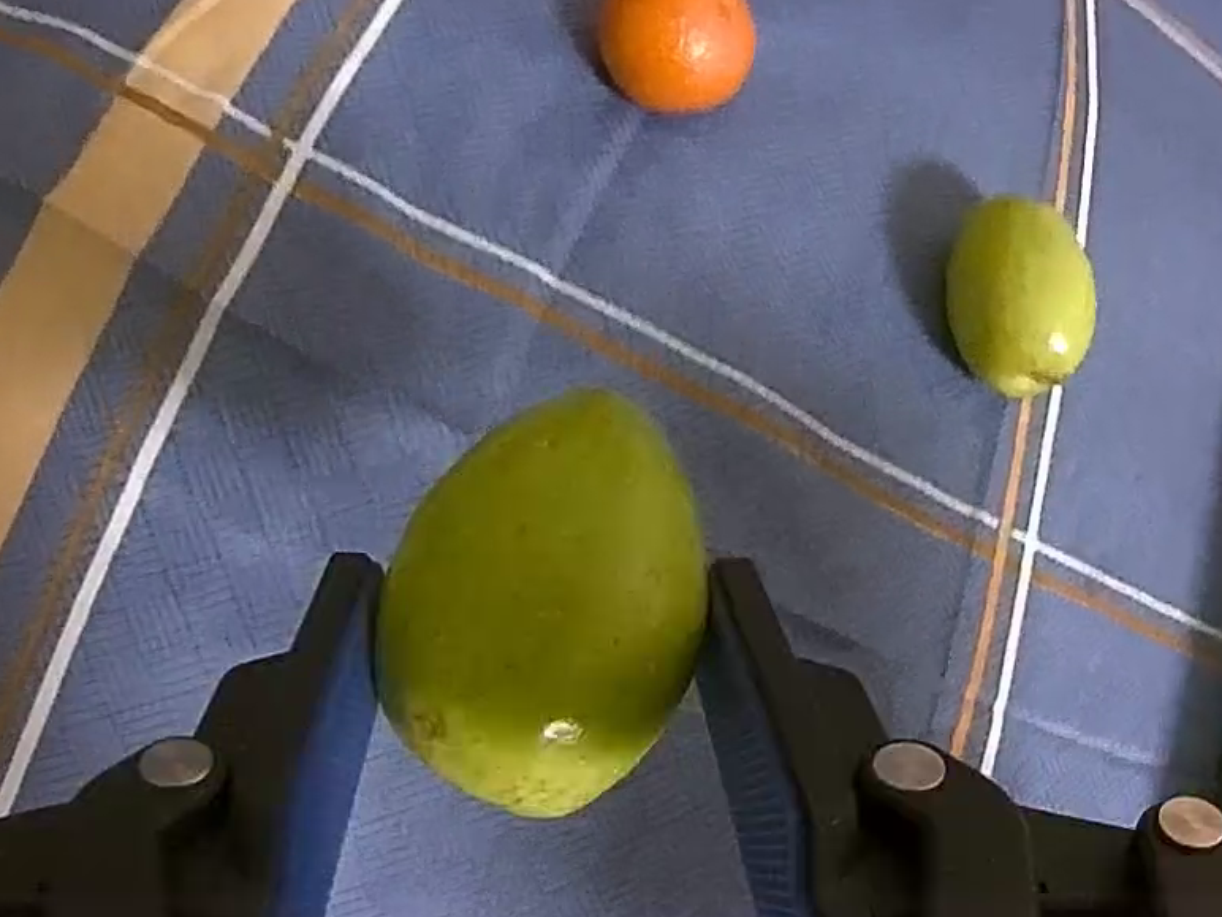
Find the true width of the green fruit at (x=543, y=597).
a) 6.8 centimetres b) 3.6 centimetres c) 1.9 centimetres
b) 3.6 centimetres
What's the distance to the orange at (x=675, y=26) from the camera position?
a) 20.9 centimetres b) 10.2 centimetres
a) 20.9 centimetres
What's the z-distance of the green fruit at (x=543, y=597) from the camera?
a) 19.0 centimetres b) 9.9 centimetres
b) 9.9 centimetres
